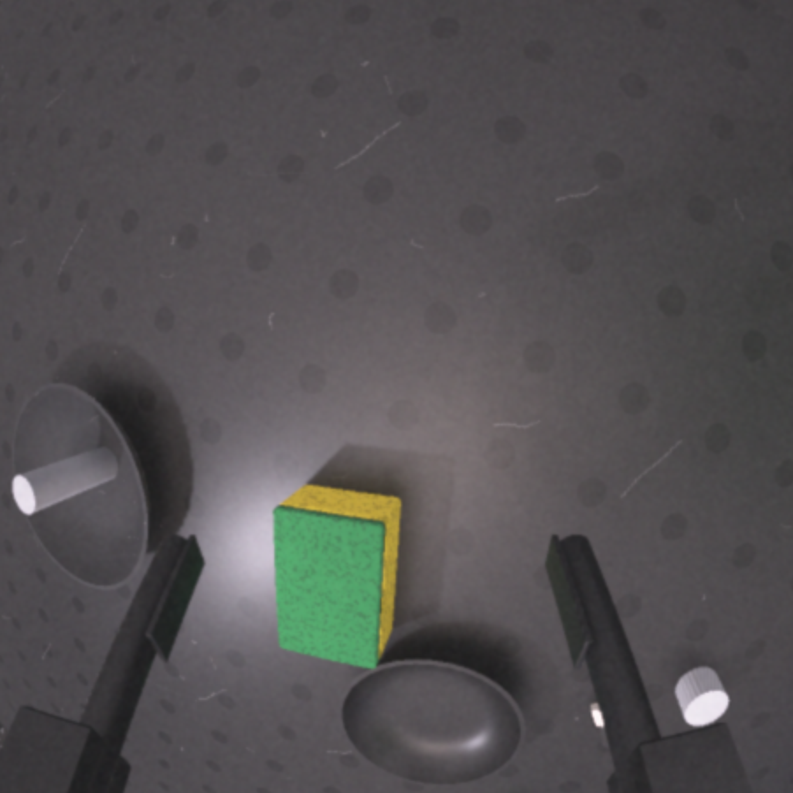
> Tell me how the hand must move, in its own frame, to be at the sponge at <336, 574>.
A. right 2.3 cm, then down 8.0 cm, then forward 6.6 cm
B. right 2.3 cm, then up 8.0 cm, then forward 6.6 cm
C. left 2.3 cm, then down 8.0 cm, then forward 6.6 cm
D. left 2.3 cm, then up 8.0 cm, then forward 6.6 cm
C
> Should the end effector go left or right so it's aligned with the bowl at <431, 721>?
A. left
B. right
B
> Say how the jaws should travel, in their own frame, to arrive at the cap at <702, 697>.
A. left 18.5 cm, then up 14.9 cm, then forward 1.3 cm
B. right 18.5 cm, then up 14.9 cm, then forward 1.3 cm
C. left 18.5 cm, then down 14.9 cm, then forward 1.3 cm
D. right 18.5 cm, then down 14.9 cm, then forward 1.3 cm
D
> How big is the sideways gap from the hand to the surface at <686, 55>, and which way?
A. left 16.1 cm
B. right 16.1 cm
B
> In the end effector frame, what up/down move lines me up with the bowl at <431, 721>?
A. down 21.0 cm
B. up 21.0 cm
A
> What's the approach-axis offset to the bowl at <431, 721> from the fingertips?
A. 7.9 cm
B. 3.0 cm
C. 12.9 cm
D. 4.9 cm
D
